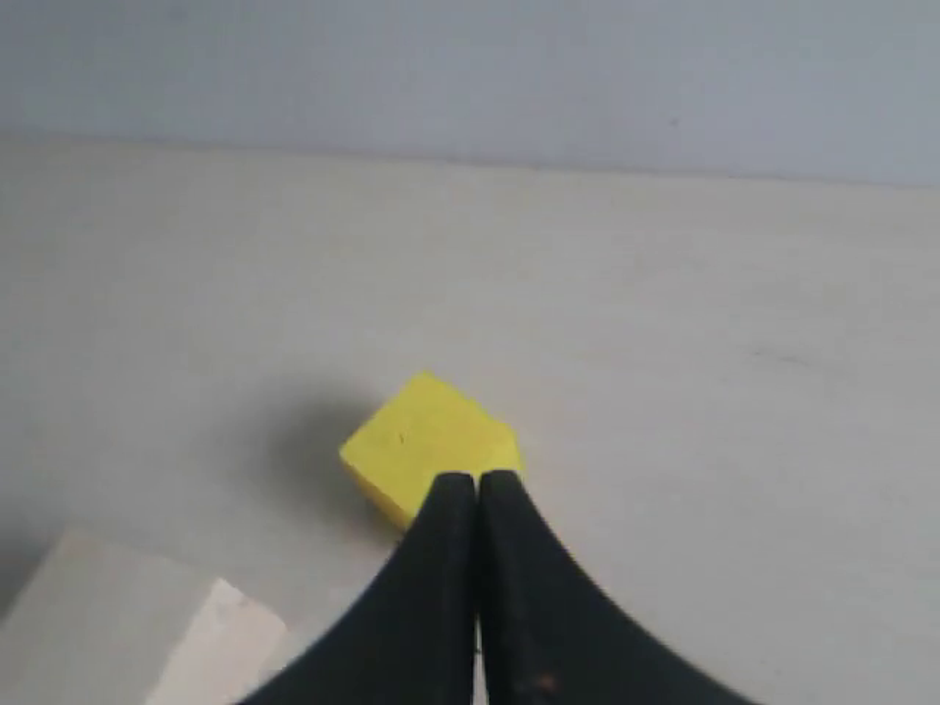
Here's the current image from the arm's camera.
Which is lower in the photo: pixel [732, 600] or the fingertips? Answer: Pixel [732, 600]
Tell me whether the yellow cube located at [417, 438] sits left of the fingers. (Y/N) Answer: Y
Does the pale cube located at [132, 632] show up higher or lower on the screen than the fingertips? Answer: Lower
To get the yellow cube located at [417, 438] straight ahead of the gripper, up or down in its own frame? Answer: Down
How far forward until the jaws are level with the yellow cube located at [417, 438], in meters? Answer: Roughly 0.20 meters
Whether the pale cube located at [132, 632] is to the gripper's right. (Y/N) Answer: N
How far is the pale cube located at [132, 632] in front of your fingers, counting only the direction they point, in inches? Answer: Roughly 5 inches
